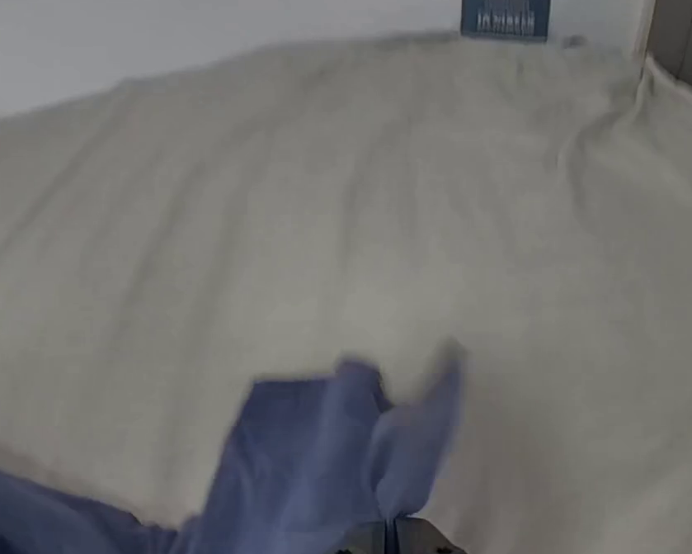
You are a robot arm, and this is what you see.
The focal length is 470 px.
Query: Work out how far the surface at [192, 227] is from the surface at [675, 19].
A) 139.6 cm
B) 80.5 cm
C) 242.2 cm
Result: B)
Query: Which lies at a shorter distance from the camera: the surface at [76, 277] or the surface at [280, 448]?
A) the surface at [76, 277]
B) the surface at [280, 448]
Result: B)
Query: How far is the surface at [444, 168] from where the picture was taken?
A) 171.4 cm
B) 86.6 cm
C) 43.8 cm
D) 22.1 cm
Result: C)
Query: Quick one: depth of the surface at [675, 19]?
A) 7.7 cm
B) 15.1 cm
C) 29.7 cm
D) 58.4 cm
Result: D)
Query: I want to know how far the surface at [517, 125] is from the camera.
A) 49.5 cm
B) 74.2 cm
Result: A)
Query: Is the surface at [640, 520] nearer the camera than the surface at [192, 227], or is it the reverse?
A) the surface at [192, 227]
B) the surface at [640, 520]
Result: B)
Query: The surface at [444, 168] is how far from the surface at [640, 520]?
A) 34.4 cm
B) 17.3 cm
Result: A)
